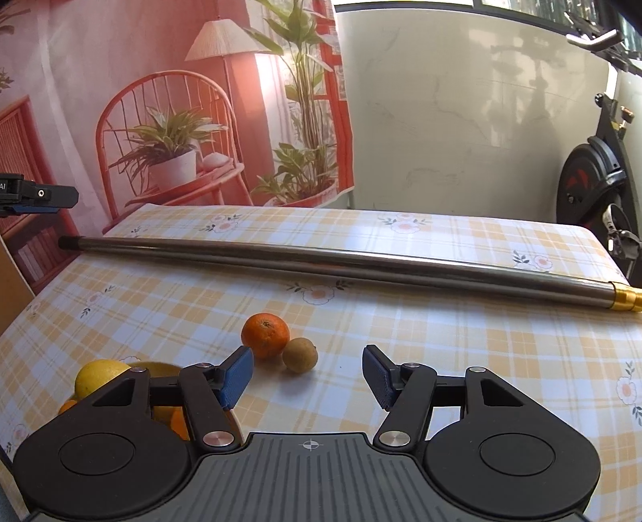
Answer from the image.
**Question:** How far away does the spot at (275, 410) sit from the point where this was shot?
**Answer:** 0.203 metres.

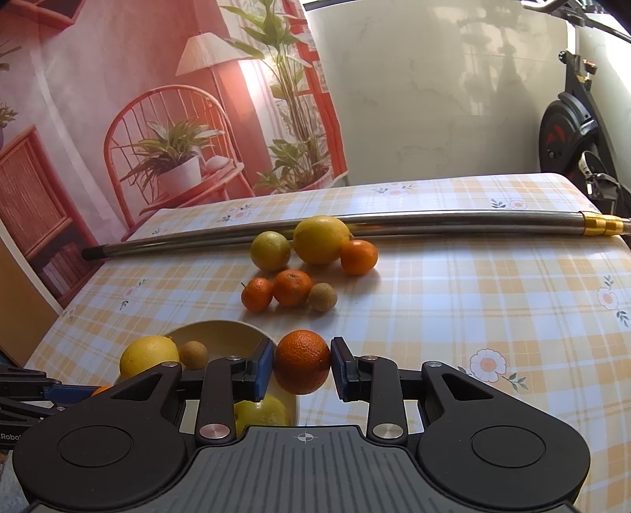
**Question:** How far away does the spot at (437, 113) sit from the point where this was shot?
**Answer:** 1.074 metres.

